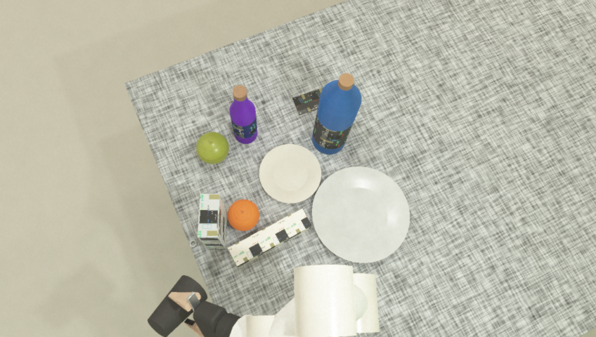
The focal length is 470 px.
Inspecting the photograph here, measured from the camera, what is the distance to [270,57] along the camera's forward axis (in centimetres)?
127.1

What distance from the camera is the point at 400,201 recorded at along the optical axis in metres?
1.146

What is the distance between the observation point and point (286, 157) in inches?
46.38

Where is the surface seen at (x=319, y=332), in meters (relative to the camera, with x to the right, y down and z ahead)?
(0.032, 0.244, 0.692)

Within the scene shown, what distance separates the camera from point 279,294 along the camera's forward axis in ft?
3.538

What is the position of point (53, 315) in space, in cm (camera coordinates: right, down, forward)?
(-89.6, 54.0, 170.8)

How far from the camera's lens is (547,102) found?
1.270 meters

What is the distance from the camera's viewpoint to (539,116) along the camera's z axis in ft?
4.118

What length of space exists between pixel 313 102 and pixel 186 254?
2.935 feet

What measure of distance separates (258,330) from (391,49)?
86.0 centimetres

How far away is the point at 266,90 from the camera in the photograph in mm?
1240

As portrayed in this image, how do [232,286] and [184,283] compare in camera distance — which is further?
[232,286]

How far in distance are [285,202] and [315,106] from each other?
0.911 ft

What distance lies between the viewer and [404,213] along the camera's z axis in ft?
3.728

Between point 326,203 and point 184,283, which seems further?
point 326,203

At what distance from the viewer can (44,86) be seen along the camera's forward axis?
1.989 meters

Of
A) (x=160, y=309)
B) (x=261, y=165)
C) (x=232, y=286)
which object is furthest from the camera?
(x=261, y=165)

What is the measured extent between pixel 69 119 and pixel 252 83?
109.1cm

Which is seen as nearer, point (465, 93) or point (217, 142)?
point (217, 142)

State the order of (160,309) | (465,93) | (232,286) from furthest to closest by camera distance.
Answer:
(465,93)
(232,286)
(160,309)

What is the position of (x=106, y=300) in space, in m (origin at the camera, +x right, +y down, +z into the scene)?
(-0.713, 0.491, 1.733)

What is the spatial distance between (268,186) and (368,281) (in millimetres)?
378

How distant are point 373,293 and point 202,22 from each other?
164.4 centimetres
